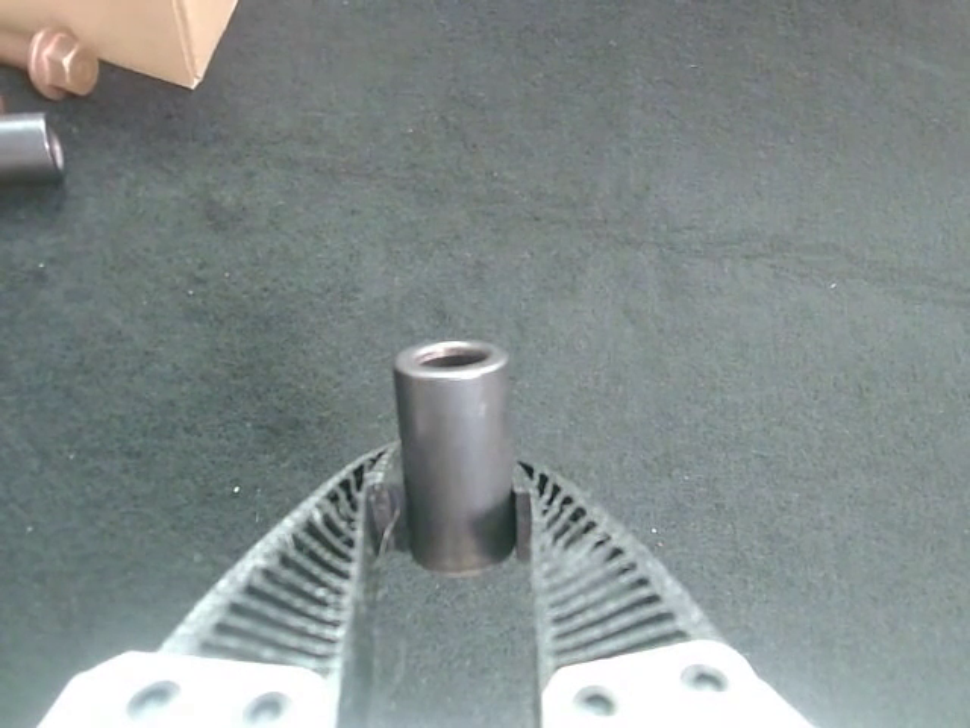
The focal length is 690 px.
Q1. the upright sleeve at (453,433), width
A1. roughly 18 millimeters

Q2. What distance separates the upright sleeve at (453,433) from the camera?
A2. roughly 109 millimeters

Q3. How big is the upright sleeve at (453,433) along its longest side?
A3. roughly 39 millimeters

